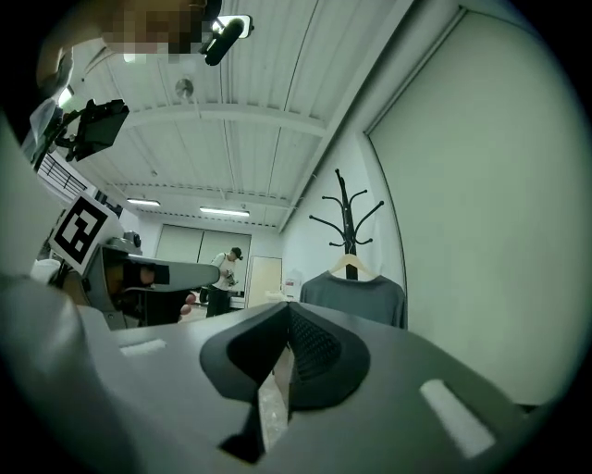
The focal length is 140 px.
### Need depth of pixel (x=359, y=172) from the camera. [cm]
109.8cm.

### Estimate how far from the lens pixel (x=379, y=318) is. [cm]
46.5cm.

### Judging from the image, how far is pixel (x=366, y=203) from pixel (x=351, y=177) in cm?
38.7cm.

### Is pixel (x=313, y=206) farther from the camera than pixel (x=366, y=203), or is it the other way around?
Pixel (x=313, y=206).

